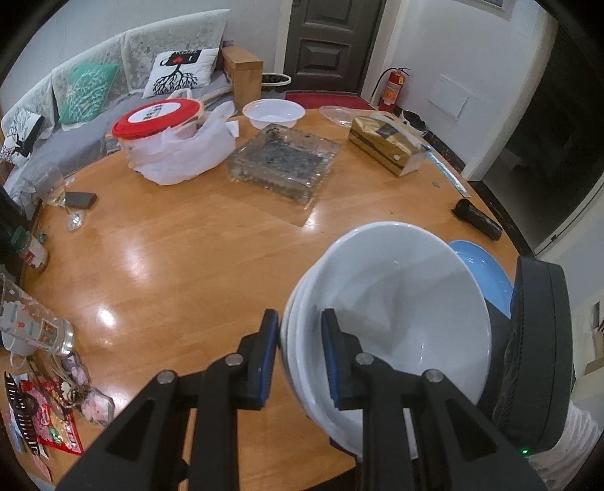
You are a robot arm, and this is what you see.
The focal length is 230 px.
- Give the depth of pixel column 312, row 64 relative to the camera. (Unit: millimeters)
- 1507 mm
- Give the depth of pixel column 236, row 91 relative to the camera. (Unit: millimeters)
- 775 mm
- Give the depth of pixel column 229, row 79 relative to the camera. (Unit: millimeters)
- 884 mm
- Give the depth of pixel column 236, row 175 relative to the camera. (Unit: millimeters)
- 354 mm
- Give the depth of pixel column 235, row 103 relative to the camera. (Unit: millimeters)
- 820 mm
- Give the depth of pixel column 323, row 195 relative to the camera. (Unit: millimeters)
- 371 mm
